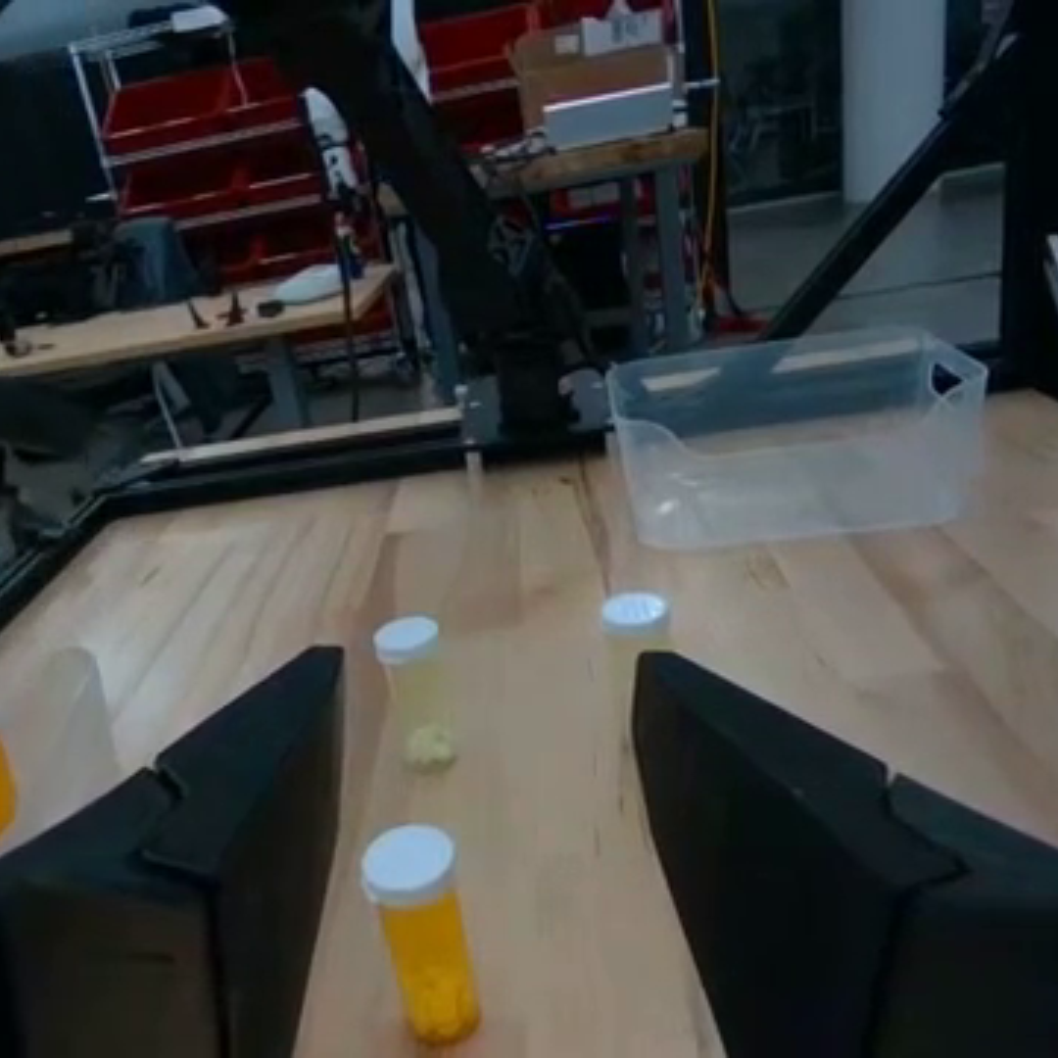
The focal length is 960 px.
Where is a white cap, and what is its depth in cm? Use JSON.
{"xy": [409, 853], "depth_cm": 26.8}
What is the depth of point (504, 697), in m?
0.446
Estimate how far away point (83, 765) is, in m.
0.347
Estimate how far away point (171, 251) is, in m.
3.420
